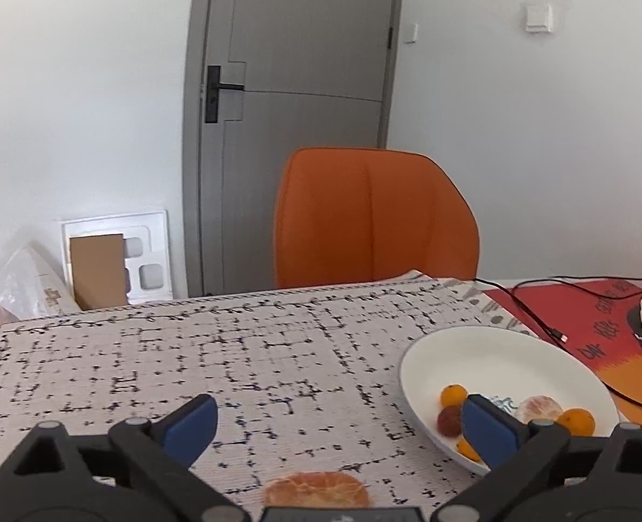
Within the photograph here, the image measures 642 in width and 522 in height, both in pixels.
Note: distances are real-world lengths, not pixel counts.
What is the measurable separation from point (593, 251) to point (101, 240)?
5.539ft

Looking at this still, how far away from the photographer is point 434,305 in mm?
501

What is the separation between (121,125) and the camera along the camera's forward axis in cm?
139.4

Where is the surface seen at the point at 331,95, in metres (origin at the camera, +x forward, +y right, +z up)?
(1.633, 0.039, 0.713)

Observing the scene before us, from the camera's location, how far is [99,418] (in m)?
0.278

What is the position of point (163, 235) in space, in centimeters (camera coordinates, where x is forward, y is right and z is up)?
(158.3, -65.4, 11.7)

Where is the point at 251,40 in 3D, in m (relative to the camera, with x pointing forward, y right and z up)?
(1.434, -0.287, 0.895)

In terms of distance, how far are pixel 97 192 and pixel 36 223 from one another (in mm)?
312

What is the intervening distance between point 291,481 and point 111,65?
1.617 metres

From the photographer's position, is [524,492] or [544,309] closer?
[524,492]

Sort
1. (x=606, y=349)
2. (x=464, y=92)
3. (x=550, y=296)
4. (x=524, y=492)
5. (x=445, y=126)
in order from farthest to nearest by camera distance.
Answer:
(x=445, y=126), (x=464, y=92), (x=550, y=296), (x=606, y=349), (x=524, y=492)

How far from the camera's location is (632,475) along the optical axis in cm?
5.3

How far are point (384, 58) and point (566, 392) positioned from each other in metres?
1.679

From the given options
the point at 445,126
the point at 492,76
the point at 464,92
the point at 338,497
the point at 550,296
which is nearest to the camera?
the point at 338,497

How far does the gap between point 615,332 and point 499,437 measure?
563 mm

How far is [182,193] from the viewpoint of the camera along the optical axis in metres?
1.571

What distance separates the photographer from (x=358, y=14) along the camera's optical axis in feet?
4.999

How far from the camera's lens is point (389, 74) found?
1.668 m

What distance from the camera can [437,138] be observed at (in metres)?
1.429

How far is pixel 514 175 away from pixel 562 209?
8.31 inches

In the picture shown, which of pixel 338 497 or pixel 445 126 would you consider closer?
pixel 338 497

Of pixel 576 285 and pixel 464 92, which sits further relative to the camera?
pixel 464 92

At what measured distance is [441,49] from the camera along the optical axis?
1.334 metres
